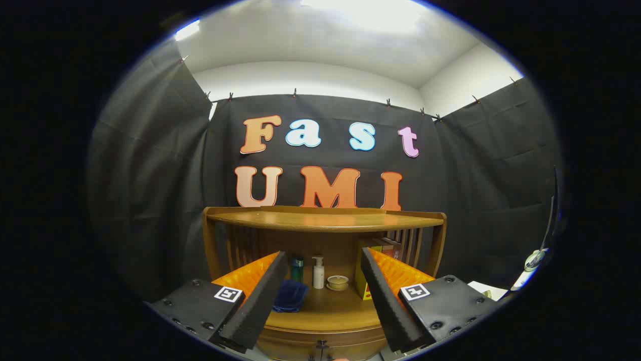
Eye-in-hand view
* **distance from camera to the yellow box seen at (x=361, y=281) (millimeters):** 529
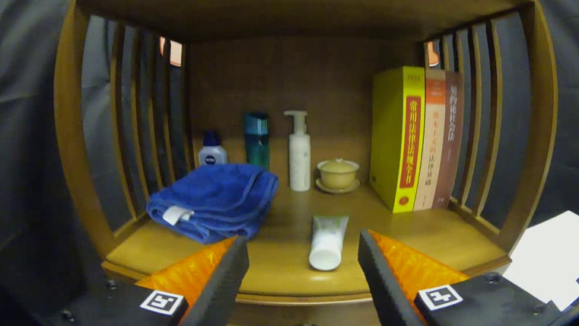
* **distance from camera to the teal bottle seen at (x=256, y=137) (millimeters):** 488
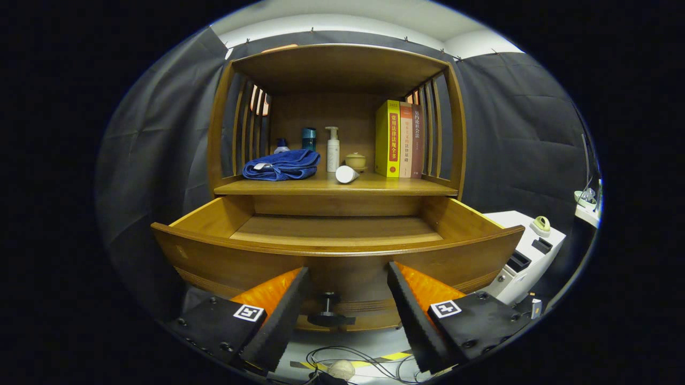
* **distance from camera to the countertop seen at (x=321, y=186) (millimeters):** 347
